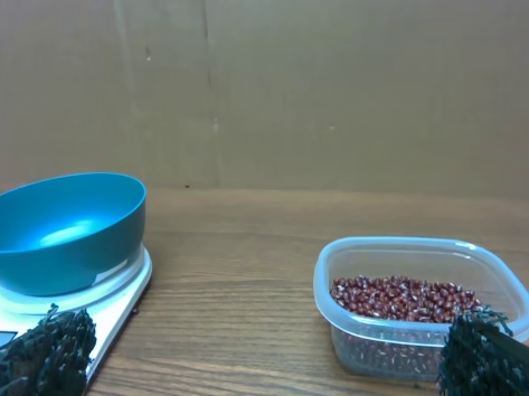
Prompt: gripper needs to avoid the bowl at pixel [54, 231] — move left or right?
Response: Right

Prompt: Horizontal direction for moving the container at pixel [386, 348] to the white scale at pixel [6, 312]? (left/right)
Response: Left

Prompt: Which way, closer to the camera or farther from it, must the bowl at pixel [54, 231] be carried to arrive at the container at pixel [386, 348]?
Response: Closer

Prompt: Is it true that advancing the gripper 50 cm would make its fingertips overshoot the white scale at pixel [6, 312]? Answer yes or no.
Response: Yes

